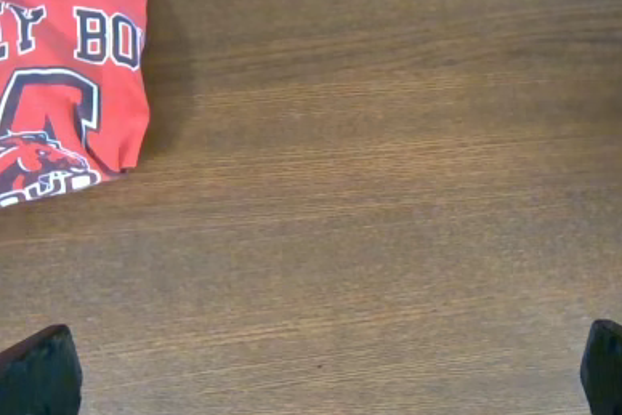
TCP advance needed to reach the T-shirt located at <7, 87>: 21.4cm
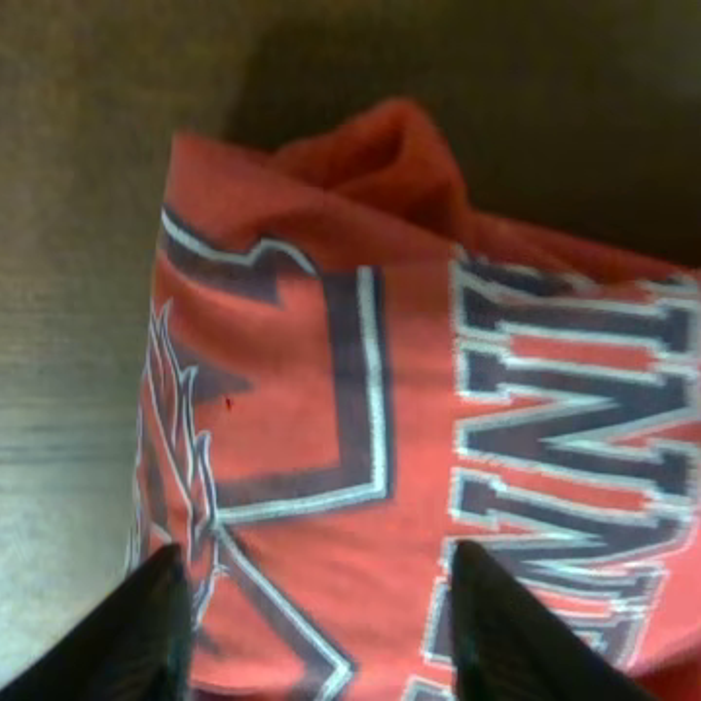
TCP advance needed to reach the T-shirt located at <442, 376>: 3.2cm
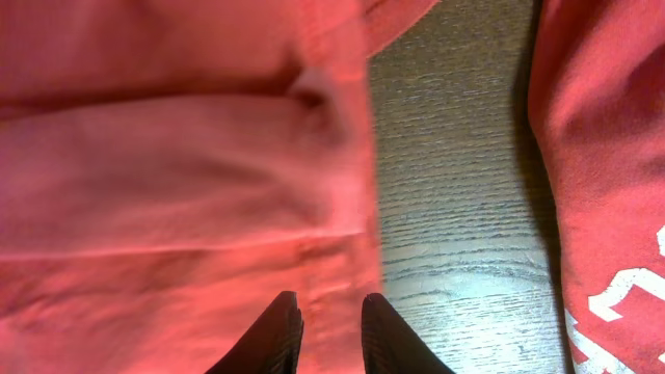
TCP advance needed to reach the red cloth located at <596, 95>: 5.4cm
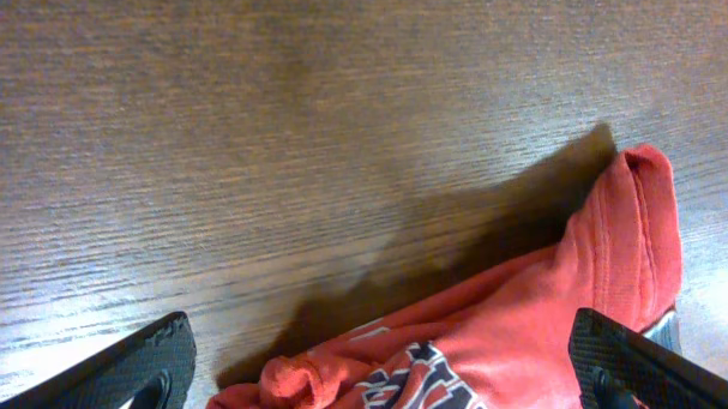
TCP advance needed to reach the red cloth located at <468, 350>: 5.3cm
